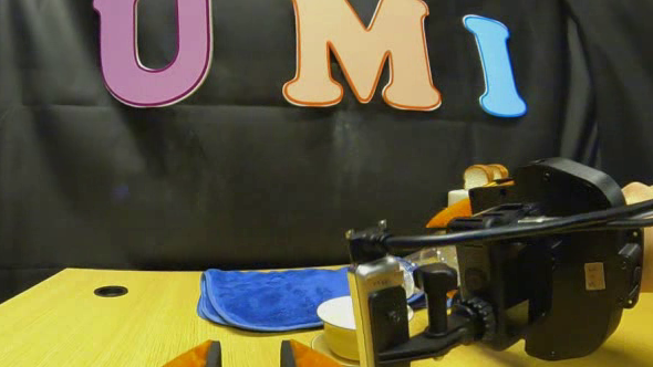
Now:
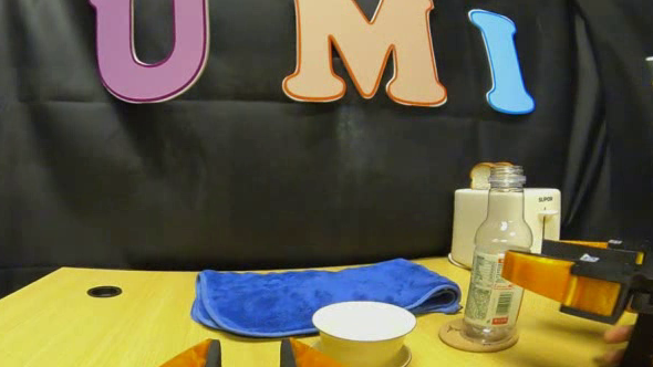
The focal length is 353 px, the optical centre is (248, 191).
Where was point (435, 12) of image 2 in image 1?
[430, 18]
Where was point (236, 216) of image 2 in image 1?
[237, 217]
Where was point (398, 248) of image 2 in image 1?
[394, 247]
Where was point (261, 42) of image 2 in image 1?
[262, 48]
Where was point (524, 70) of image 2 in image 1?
[516, 74]
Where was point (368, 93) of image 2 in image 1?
[364, 98]
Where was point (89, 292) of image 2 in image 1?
[95, 292]
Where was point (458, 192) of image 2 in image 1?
[452, 193]
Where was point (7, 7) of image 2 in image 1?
[10, 10]
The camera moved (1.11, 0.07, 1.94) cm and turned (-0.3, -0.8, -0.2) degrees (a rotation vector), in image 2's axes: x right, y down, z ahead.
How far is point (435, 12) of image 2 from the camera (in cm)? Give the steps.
Match in image 1: (430, 18)
Lens distortion: too large to triangulate
Depth by eye ~ 59.5 cm
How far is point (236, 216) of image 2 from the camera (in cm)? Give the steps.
Match in image 1: (237, 217)
Lens distortion: small
With the camera's turn undone = (237, 217) rotated by (0.3, 0.8, 0.2) degrees = (242, 215)
Disparity in x = 242 - 236 = 6 px, too small to triangulate
Depth by eye ~ 61.5 cm
